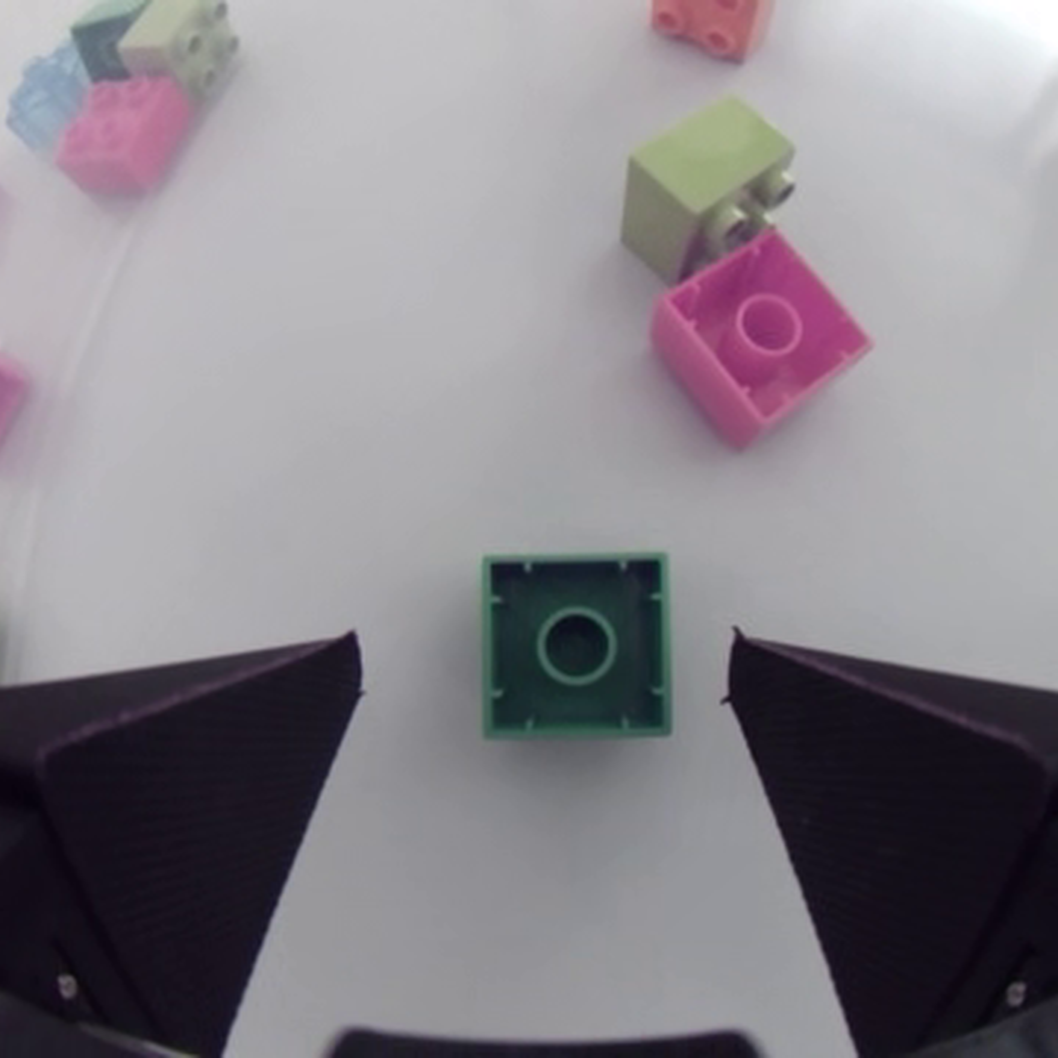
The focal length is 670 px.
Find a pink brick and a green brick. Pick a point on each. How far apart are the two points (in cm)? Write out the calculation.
Pink brick: pixel (756, 336), depth ≈ 12.8 cm
Green brick: pixel (574, 603), depth ≈ 11.5 cm
Difference in the image plane ≈ 6.3 cm
Depth difference = 12.8 − 11.5 = 1.3 cm
Total distance = √(difference in the image plane² + depth difference²) = √(6.3² + 1.3²) = 6.4 cm
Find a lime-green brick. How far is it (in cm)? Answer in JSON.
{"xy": [180, 42], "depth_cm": 14.0}
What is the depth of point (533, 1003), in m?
0.11
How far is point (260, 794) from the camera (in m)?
0.08
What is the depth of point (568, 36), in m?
0.17
